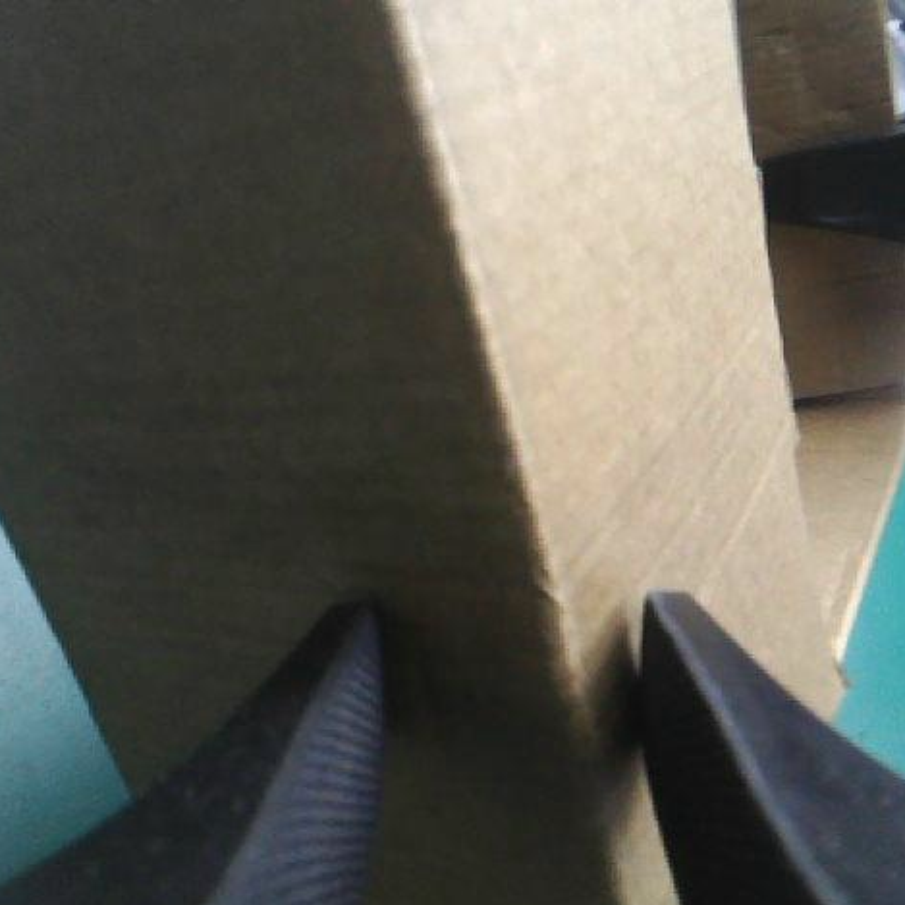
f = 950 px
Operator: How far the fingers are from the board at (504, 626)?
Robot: 1.3 cm
